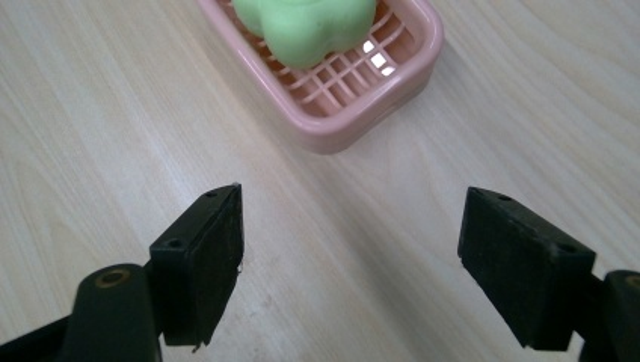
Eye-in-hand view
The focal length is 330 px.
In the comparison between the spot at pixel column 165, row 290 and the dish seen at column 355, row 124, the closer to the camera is the spot at pixel column 165, row 290.
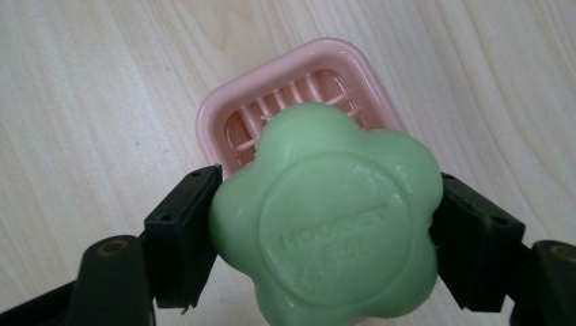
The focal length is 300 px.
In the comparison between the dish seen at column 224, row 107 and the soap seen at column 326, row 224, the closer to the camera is the soap.
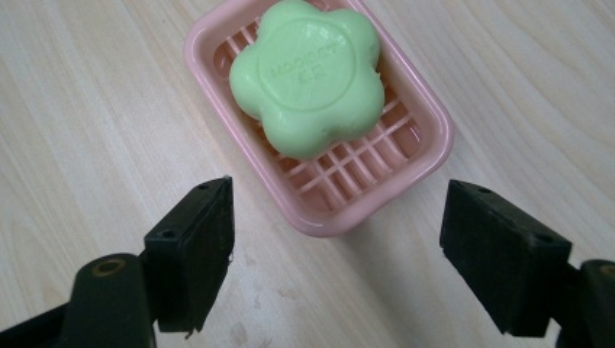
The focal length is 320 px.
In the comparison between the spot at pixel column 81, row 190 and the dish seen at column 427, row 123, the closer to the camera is the dish seen at column 427, row 123.
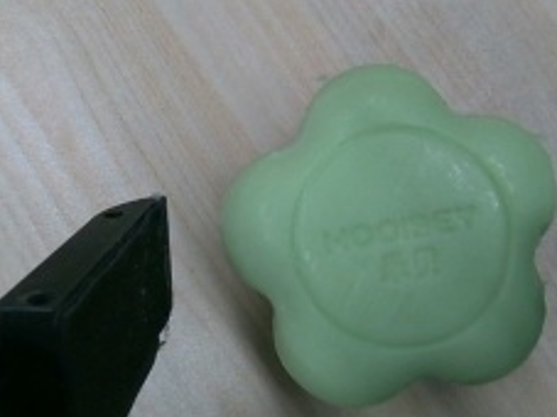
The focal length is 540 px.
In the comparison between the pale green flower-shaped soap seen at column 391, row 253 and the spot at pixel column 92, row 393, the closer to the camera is the spot at pixel column 92, row 393.
